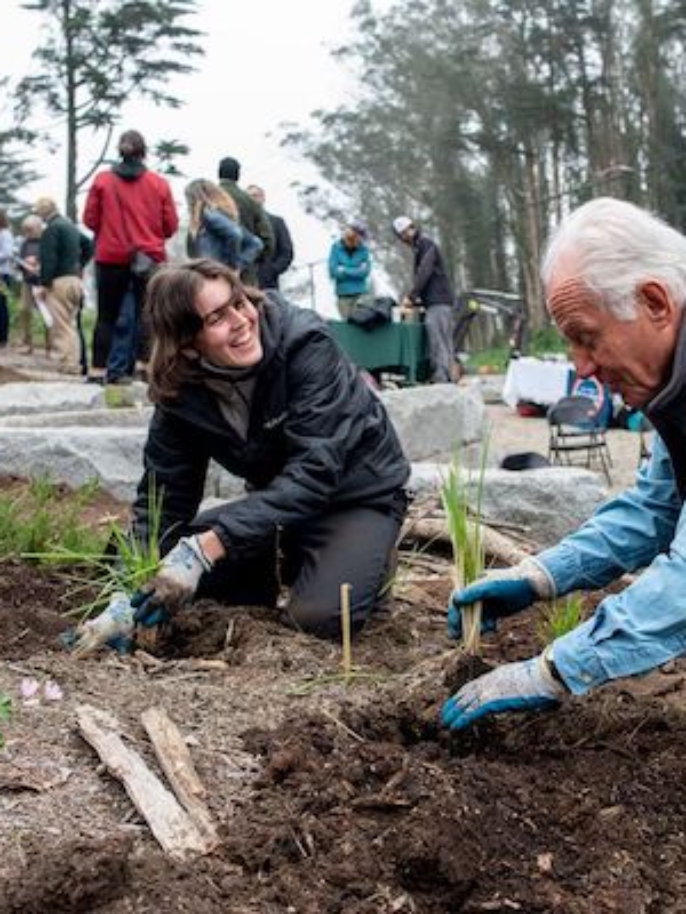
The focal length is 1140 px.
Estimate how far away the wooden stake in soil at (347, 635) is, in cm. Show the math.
Edges: (345, 583), (347, 677)
Physical size ≈ 25.0 cm
Size in the image = √((347 − 345)² + (677 − 583)²) = 94 px
Distance from the camera = focal length × physical size ÷ size in the image = 1140 × 25.0 ÷ 94 = 303.2 cm
